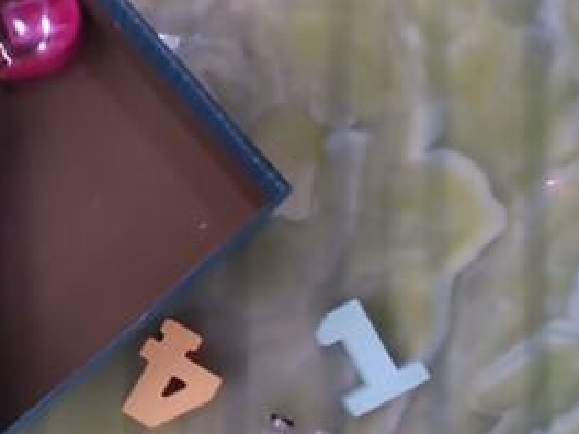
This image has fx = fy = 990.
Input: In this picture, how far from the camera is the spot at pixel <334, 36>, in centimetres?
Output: approx. 41.1 centimetres
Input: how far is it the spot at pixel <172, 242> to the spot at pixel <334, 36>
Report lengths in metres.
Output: approx. 0.106 metres
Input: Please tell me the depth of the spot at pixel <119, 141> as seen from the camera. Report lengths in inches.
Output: approx. 15.5 inches
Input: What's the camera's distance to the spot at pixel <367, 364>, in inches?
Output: approx. 15.0 inches
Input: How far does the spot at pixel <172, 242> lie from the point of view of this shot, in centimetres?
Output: approx. 39.0 centimetres
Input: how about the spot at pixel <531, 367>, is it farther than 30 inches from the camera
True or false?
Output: false
